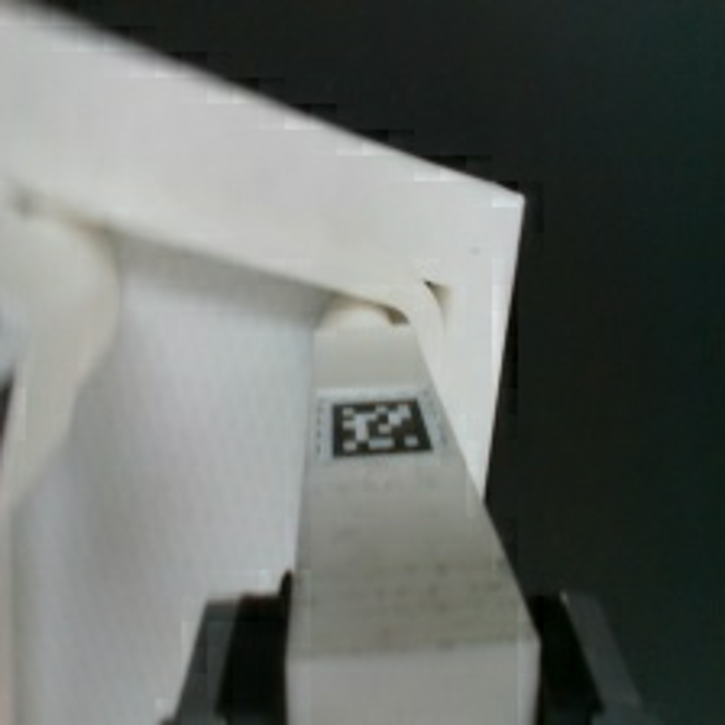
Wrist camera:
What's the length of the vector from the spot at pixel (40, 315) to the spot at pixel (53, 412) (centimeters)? approx. 2.4 centimetres
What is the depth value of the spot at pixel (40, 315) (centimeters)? approx. 13.0 centimetres
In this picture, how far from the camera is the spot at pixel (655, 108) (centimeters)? approx. 19.4 centimetres
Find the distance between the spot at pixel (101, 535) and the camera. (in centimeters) approx. 19.7 centimetres
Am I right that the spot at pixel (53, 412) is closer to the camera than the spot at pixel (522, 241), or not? yes
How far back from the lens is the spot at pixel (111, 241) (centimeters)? approx. 17.9 centimetres
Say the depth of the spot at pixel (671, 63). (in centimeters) approx. 19.2 centimetres
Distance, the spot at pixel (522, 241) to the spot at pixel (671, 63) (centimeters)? approx. 6.6 centimetres
